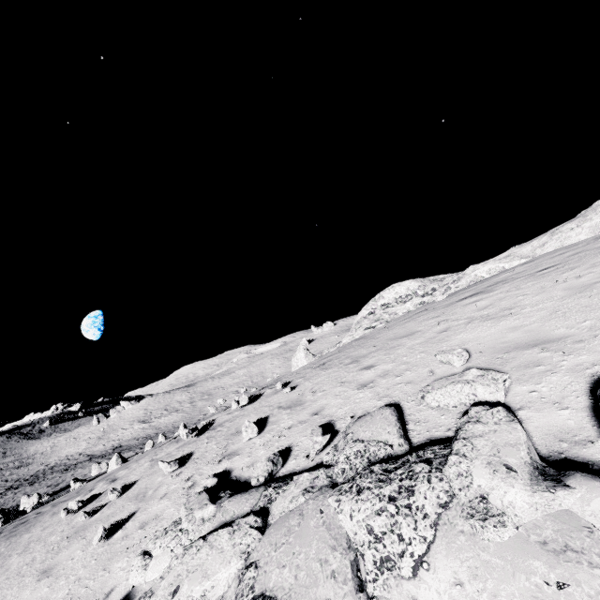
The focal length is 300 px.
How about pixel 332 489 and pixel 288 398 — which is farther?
pixel 288 398

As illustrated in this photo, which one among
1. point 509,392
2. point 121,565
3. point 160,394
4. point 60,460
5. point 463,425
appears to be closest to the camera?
point 463,425

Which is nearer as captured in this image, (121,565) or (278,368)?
(121,565)

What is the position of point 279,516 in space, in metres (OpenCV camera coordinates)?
(-0.27, 2.88, 4.00)

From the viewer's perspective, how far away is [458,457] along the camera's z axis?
10.8 ft

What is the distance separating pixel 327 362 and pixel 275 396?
2.36m

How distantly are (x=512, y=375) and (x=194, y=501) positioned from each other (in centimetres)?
588

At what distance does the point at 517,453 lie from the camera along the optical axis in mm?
3121

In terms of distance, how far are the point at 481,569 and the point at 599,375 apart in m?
3.31

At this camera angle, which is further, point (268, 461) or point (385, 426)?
point (268, 461)

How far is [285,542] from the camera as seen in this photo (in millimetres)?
3479

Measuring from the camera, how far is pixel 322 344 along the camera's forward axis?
7469 cm

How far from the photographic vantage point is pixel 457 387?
4758 millimetres

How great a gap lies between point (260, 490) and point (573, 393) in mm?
4752

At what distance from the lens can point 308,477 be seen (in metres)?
4.45

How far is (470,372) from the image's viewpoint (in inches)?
196

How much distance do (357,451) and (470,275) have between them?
1308cm

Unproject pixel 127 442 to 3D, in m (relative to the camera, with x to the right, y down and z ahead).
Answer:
(-28.69, 23.84, 50.03)

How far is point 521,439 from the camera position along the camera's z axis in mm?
3289

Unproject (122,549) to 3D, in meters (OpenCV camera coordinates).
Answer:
(-3.37, 4.74, 5.69)

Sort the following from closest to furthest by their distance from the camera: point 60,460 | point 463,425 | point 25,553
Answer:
point 463,425 < point 25,553 < point 60,460

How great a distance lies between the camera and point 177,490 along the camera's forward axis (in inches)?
272

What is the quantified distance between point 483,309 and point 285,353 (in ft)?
240
